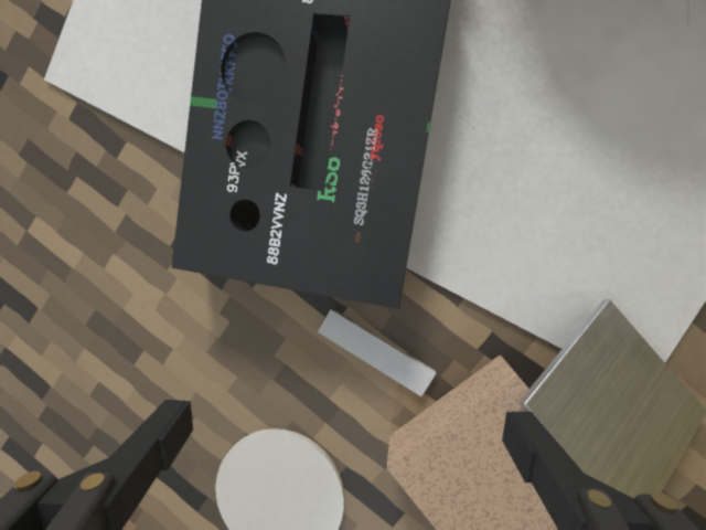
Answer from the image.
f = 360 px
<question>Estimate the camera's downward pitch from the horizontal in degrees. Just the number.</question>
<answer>81</answer>
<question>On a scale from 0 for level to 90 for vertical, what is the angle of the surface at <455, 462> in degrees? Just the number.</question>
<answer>0</answer>
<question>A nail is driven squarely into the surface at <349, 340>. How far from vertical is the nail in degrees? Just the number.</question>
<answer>0</answer>
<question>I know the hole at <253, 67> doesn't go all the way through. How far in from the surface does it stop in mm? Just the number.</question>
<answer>4</answer>
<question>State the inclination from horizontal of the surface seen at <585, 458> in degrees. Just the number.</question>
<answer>28</answer>
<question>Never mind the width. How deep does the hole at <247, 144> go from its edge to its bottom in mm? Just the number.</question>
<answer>6</answer>
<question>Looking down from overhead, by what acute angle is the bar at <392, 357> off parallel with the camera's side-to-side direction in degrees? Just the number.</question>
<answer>30</answer>
